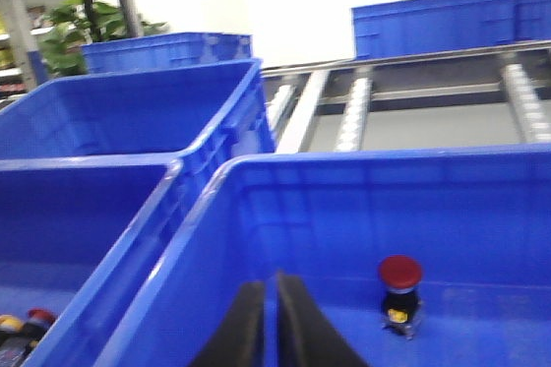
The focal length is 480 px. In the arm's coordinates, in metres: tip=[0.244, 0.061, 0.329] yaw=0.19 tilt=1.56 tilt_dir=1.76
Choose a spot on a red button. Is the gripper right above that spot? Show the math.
Red button: at (399, 272)
Where the gripper would land: (270, 314)
Gap right in the picture ≈ 0.082 m
Gap up in the picture ≈ 0.274 m
Picture right, in the arm's axes = (cos(yaw), sin(yaw)) = (cos(0.19), sin(0.19)) = (0.982, 0.189)
Picture up, in the arm's axes = (-sin(yaw), cos(yaw)) = (-0.189, 0.982)
Move = gap right * picture right + gap up * picture up = 0.082 * (0.982, 0.189) + 0.274 * (-0.189, 0.982) = (0.029, 0.285) m
New position = tip + move = (0.244, 0.061) + (0.029, 0.285) = (0.273, 0.346) m
Distance to move = sqrt(0.029^2 + 0.285^2) = 0.286 m
Lined up (within 0.02 m)? 0.286 >= 0.02, so no
